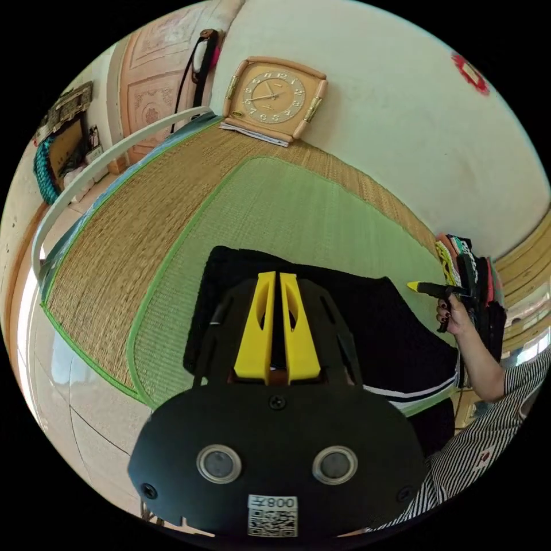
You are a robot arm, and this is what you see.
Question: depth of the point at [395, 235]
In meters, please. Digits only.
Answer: 0.55

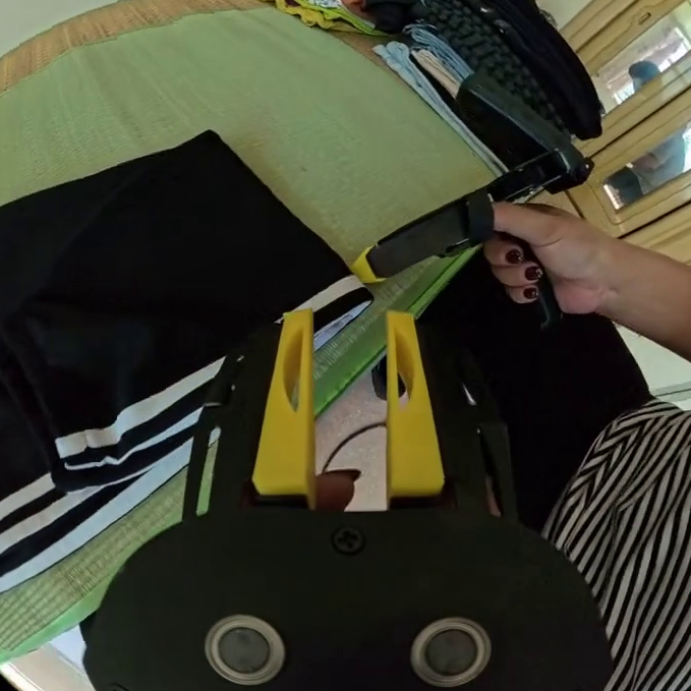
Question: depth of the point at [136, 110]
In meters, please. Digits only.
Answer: 0.22

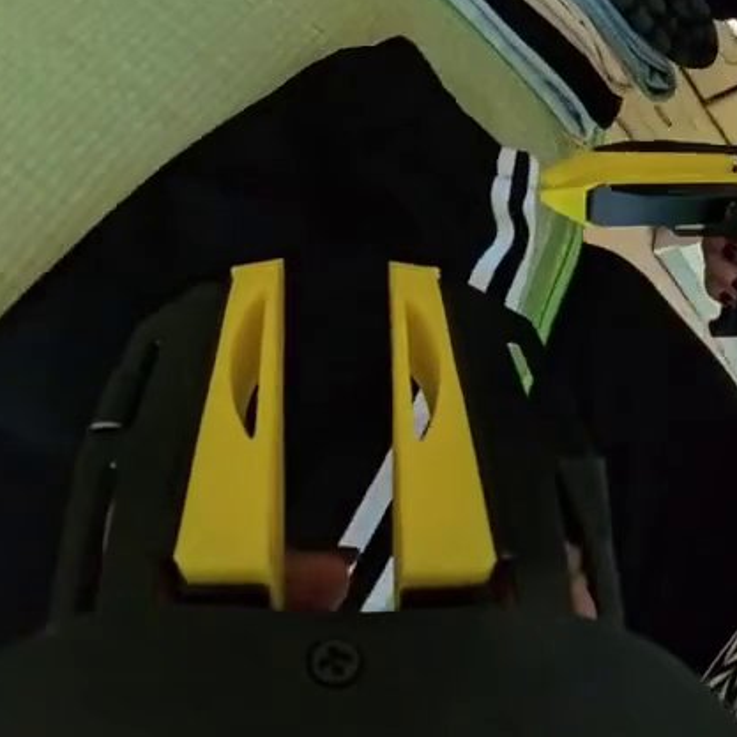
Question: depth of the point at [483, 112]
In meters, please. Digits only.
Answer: 0.35

